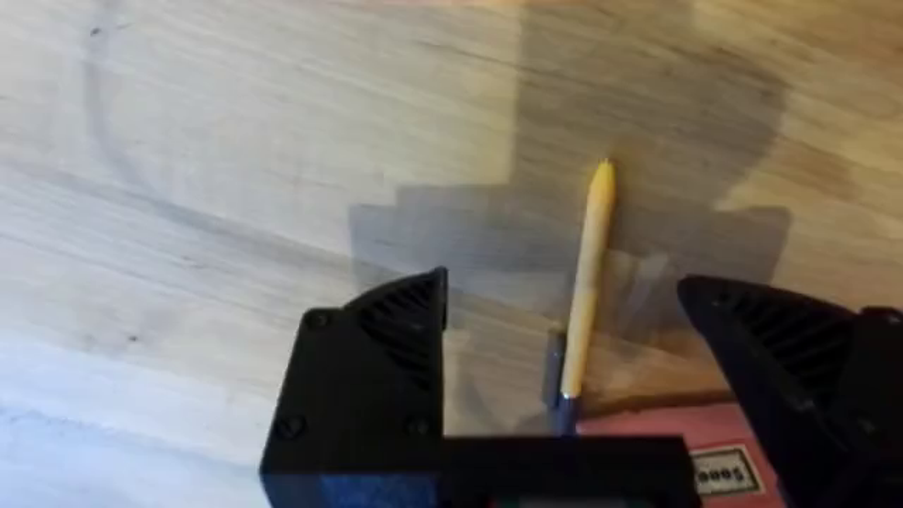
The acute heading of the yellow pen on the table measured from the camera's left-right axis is 87 degrees.
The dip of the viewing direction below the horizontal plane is 68 degrees.
